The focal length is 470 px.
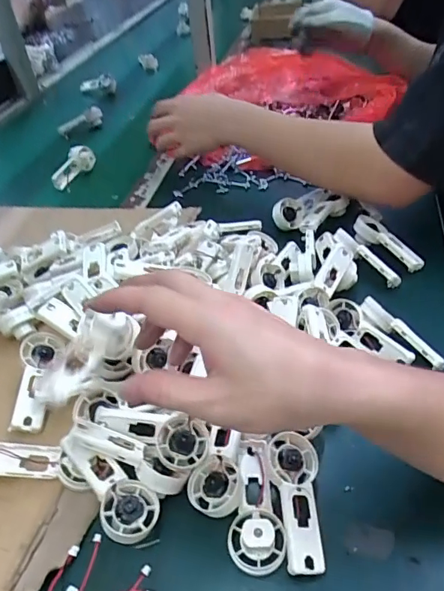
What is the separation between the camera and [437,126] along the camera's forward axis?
1.583 feet

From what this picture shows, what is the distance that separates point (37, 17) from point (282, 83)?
41.82 inches

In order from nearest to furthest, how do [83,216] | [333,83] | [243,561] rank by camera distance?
[243,561], [83,216], [333,83]

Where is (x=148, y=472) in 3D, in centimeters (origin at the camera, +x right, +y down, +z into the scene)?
(-5.3, 12.8, 34.1)

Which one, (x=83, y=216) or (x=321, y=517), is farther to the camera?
(x=83, y=216)

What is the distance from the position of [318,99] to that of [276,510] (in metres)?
0.680

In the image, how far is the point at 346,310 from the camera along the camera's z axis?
458 millimetres

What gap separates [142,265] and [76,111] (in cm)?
81.2

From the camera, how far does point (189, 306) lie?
264 millimetres

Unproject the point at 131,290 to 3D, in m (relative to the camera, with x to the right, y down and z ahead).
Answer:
(-0.054, -0.003, 0.279)

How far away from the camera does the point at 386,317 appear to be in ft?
1.463

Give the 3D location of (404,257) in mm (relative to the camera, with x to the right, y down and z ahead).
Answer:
(203, -42, 524)

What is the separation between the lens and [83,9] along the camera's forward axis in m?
2.205

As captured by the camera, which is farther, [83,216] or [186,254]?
[83,216]

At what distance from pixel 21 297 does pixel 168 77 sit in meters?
0.810

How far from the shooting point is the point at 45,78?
3.841ft

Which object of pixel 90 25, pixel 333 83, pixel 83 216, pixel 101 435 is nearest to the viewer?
pixel 101 435

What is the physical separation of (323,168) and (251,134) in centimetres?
10.3

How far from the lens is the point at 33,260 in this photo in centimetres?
52.3

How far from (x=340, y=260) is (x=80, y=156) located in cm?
48.3

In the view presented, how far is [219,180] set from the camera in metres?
0.696

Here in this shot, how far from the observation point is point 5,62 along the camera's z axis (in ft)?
3.344

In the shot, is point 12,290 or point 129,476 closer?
point 129,476
